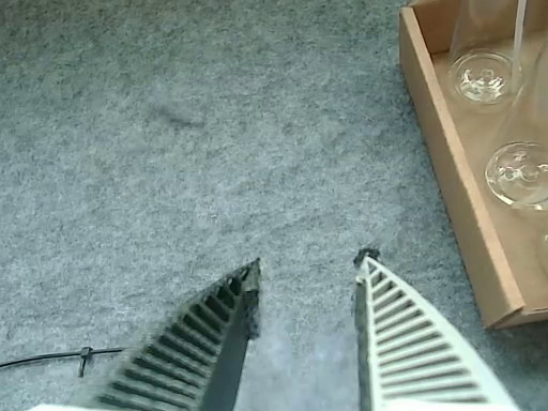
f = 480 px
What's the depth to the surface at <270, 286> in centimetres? About 23.5 cm
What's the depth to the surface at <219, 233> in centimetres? About 25.0 cm
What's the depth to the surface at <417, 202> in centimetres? About 23.8 cm
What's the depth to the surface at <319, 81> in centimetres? About 27.5 cm
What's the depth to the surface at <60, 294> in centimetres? About 25.3 cm
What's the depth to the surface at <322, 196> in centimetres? About 24.8 cm
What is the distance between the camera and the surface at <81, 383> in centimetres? About 23.4 cm
